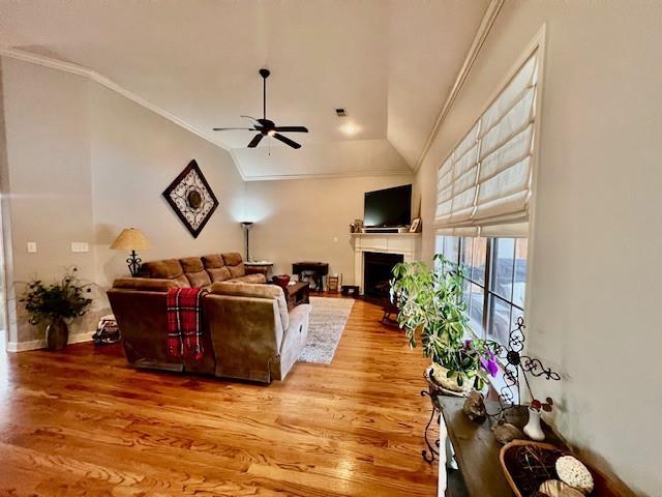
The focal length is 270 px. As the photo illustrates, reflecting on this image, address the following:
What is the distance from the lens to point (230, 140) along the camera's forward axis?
18.8 feet

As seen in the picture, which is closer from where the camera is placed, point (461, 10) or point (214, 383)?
point (461, 10)

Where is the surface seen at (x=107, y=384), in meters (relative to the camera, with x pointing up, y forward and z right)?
(-1.24, 2.43, -2.04)

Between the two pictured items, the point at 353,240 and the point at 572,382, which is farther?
the point at 353,240

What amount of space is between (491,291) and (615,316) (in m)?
1.15

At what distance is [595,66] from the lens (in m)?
0.82

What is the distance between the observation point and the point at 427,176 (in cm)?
419

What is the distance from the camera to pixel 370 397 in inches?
90.0

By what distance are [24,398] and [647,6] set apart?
161 inches

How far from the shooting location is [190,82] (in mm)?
3473

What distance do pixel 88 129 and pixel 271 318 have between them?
140 inches

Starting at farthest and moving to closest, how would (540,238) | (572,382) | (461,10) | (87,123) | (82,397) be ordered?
(87,123)
(82,397)
(461,10)
(540,238)
(572,382)

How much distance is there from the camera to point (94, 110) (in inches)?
137

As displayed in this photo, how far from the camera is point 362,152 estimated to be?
5.90 metres

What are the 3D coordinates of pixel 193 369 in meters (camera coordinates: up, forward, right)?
(-1.17, 2.59, -1.33)

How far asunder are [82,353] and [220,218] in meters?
3.63

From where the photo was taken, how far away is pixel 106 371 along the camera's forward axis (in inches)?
105

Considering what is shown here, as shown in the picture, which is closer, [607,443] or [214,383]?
[607,443]

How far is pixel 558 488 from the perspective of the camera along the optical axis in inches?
27.0

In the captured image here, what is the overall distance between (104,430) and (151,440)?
0.39m

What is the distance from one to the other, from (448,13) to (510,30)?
554 millimetres

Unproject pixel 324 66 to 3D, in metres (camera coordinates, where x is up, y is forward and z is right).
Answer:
(2.08, 3.05, -0.08)

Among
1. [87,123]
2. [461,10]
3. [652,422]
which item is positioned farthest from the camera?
[87,123]
